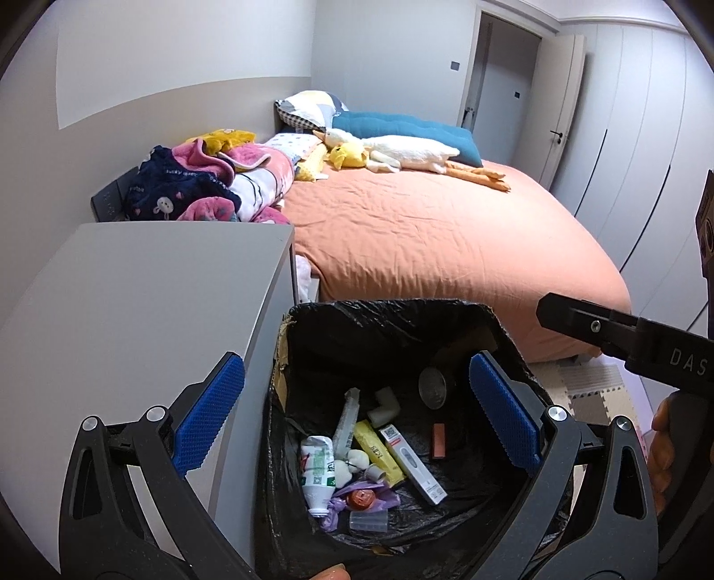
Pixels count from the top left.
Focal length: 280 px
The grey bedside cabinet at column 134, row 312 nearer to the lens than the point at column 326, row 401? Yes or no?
Yes.

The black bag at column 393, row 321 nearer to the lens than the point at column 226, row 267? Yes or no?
No.

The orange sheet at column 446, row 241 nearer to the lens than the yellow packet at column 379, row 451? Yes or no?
No.

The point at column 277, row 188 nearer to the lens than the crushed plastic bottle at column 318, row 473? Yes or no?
No.

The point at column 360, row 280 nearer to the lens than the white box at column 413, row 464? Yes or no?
No.

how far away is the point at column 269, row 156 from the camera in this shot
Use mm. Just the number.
761

